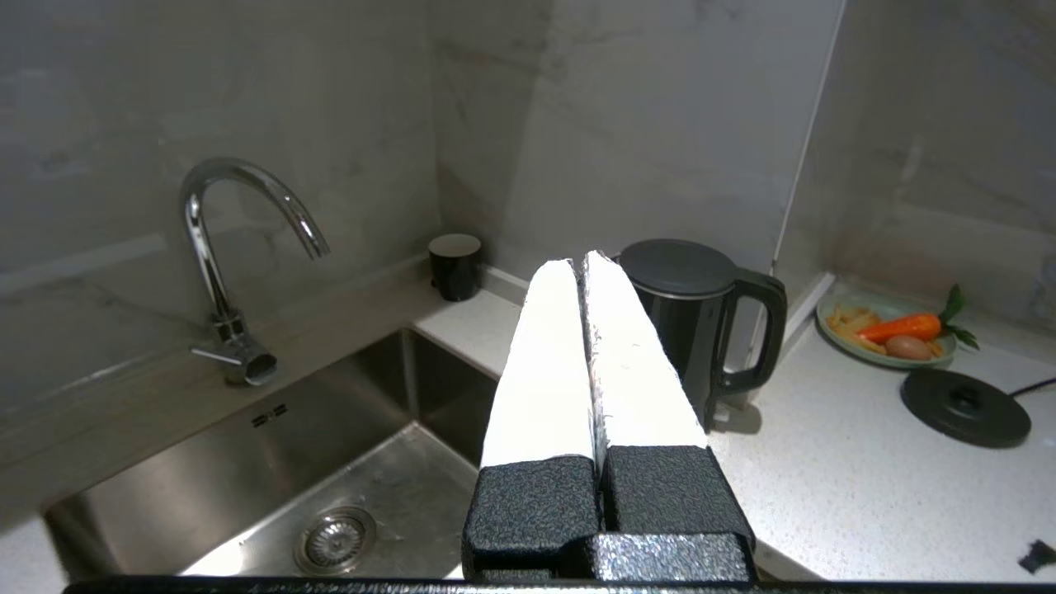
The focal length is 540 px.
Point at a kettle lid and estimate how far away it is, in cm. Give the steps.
Location: (672, 266)
Opposite edges: (619, 257), (735, 278)
Size in the image = √((735 - 619)² + (278 - 257)²) = 118 px
True size ≈ 12.6 cm
Distance = focal length · true size / size in the image = 540 · 12.6 / 118 = 57.7 cm
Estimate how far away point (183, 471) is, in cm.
69.5
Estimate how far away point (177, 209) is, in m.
0.67
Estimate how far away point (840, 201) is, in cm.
79.4
